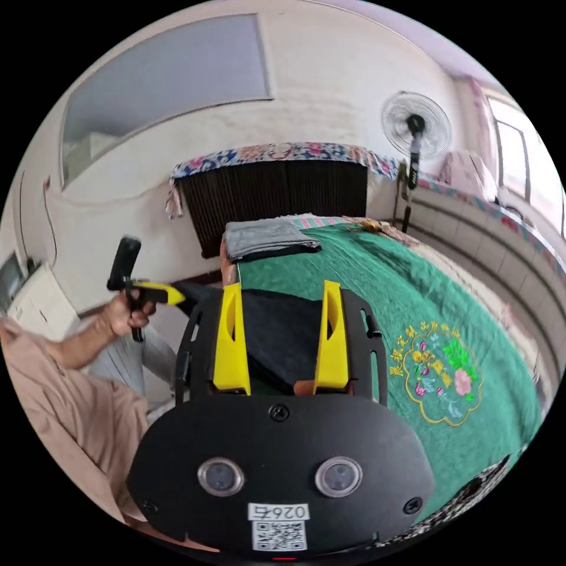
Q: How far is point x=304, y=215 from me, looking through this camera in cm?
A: 117
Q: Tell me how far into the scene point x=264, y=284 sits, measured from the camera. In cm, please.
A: 62
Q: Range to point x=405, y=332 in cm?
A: 39
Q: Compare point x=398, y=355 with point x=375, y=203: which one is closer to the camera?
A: point x=398, y=355
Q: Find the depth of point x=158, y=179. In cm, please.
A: 89
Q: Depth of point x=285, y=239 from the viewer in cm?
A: 82
